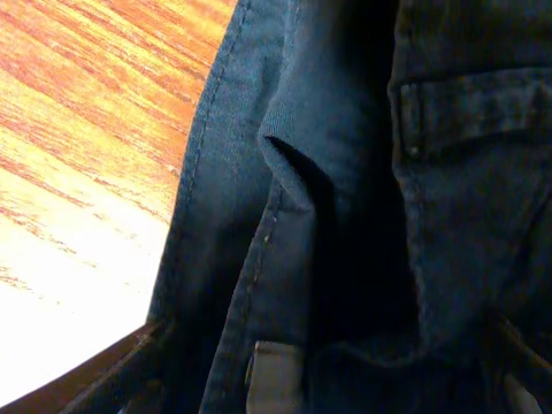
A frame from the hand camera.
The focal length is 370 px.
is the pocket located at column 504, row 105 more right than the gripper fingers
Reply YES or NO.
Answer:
YES
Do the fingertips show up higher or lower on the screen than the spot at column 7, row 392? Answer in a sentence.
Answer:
In the image, the fingertips appear higher than the spot at column 7, row 392.
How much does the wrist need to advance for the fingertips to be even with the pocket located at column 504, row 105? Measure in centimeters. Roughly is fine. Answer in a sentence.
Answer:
Moving straight along its axis, the tool tip reaches the level of the pocket located at column 504, row 105 after 3 centimeters.
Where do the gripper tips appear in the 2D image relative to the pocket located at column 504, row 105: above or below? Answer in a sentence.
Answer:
The gripper tips appear below the pocket located at column 504, row 105 in the 2D image.
